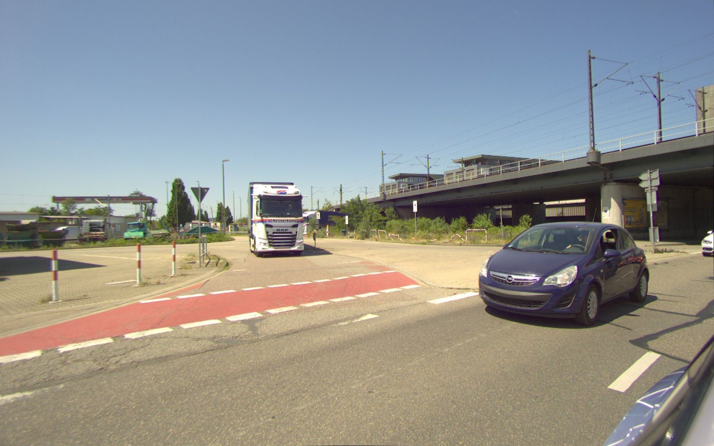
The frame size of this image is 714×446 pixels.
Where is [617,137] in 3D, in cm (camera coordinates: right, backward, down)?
(2066, -2872, -606)

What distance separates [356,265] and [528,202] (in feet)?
206

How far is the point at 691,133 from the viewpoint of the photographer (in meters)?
25.0

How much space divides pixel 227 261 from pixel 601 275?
1398 centimetres

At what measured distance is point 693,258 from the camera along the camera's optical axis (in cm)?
1451

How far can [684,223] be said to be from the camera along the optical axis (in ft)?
114

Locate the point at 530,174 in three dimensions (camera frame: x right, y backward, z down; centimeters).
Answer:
(1917, -3963, -453)

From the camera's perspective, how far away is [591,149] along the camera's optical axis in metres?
29.9

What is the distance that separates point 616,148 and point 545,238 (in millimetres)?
28708

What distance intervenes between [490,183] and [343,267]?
122 feet

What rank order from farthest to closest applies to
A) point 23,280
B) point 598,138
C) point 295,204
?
point 598,138 > point 295,204 > point 23,280

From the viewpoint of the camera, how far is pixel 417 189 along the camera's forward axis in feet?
193

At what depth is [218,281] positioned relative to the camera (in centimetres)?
989

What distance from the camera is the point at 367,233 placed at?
38.2 m

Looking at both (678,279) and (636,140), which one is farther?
(636,140)

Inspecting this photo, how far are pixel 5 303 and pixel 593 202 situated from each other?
61068 millimetres

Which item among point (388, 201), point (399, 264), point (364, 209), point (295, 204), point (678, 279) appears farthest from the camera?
point (388, 201)

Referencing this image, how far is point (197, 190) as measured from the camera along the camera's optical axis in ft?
57.4

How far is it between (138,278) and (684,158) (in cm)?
3421

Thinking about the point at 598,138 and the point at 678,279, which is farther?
the point at 598,138

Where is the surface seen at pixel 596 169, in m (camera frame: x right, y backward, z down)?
(21.54, -32.54, -4.20)

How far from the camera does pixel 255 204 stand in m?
20.5

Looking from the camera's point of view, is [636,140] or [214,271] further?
[636,140]
